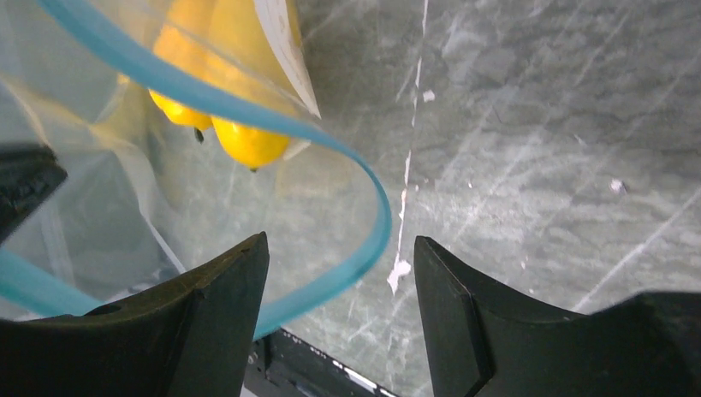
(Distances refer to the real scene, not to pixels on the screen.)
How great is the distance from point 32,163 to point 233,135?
11.2 centimetres

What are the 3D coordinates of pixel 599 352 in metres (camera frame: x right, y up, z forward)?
(0.029, -0.018, 0.042)

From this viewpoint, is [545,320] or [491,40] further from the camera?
[491,40]

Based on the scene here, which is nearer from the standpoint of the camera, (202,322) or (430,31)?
(202,322)

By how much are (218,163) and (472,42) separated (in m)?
0.26

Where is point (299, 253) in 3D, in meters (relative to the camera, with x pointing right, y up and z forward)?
(-0.047, -0.050, 0.340)

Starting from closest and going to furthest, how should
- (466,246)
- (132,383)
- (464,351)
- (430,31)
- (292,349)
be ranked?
(132,383) → (464,351) → (430,31) → (466,246) → (292,349)

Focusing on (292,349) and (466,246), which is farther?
(292,349)

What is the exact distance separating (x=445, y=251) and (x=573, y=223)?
0.403 feet

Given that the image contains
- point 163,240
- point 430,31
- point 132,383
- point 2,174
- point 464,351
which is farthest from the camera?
point 163,240

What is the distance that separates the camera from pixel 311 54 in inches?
10.52

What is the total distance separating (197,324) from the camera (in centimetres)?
8.5

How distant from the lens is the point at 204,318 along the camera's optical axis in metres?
0.09

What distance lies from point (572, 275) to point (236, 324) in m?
0.19

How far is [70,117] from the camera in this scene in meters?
0.34

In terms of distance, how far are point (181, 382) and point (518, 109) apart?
0.20 m

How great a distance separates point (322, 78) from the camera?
26.8 centimetres

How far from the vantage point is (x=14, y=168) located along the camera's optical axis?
114 mm

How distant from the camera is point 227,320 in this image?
10.5cm

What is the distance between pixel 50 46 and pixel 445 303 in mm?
386

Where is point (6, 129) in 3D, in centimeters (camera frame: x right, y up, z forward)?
(-27.9, 5.6, 30.2)

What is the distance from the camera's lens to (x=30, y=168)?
11.8 centimetres

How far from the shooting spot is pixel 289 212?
0.33 metres
